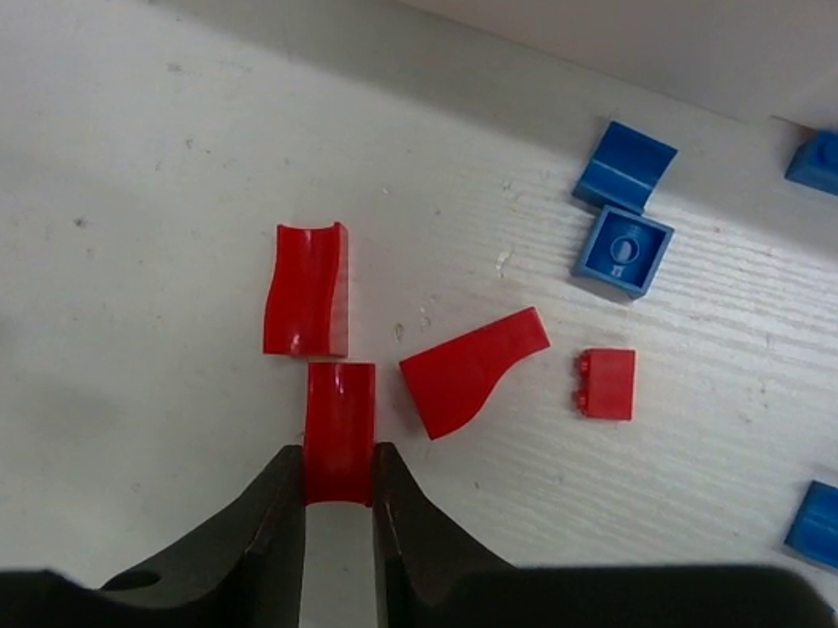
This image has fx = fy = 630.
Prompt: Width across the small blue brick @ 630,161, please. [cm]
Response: Approximately 1.5 cm

